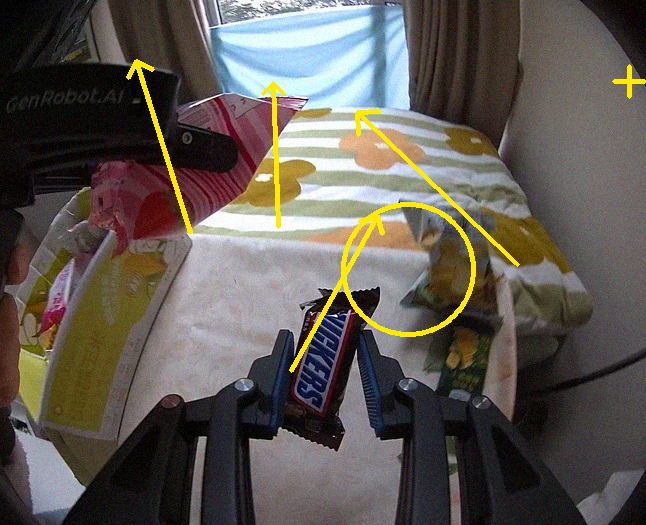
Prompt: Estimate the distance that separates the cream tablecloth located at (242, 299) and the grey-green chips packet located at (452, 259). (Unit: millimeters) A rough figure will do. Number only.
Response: 218

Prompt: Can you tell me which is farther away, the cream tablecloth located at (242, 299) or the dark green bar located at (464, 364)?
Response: cream tablecloth

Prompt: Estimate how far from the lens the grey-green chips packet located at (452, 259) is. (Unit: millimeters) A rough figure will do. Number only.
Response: 199

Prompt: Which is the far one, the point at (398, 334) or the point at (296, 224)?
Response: point at (296, 224)

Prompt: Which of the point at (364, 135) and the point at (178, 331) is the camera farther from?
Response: point at (364, 135)

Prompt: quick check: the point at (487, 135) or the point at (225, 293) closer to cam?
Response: point at (225, 293)

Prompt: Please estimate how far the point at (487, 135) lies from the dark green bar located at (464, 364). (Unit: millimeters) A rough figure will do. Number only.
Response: 1253

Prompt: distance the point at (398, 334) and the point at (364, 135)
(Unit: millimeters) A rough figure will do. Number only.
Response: 797

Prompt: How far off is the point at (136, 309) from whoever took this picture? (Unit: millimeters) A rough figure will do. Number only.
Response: 221

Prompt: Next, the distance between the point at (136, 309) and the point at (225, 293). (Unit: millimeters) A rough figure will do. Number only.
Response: 113

